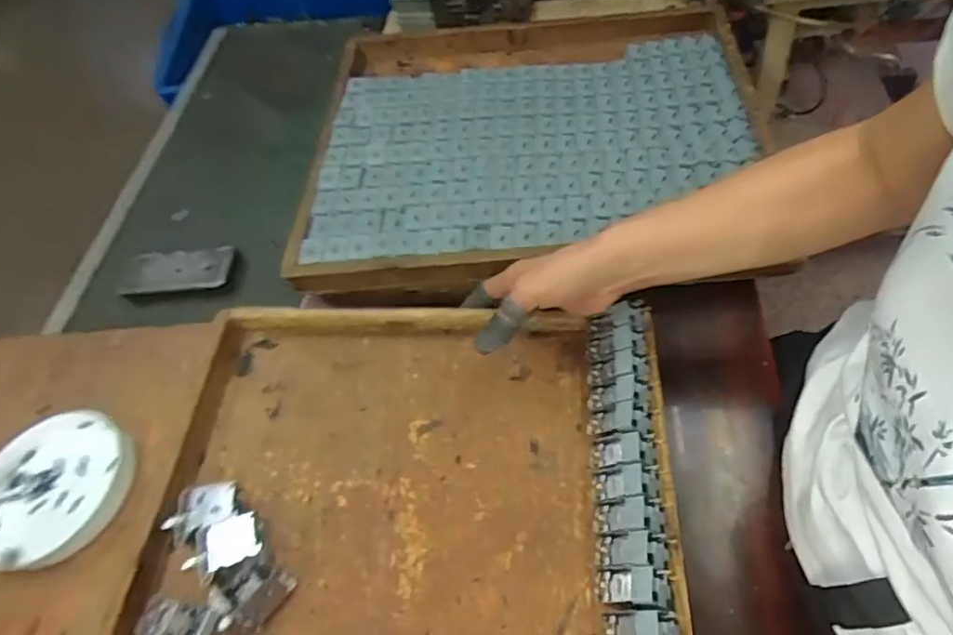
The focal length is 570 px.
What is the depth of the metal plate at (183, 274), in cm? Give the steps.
Opposite edges: (118, 277), (233, 266)
True size ≈ 12.9 cm
Size in pixels = sqrt((233 - 118)^2 + (277 - 266)^2) = 116 px
Distance from the camera = focal length * true size / size in pixels = 570 * 12.9 / 116 = 63.4 cm
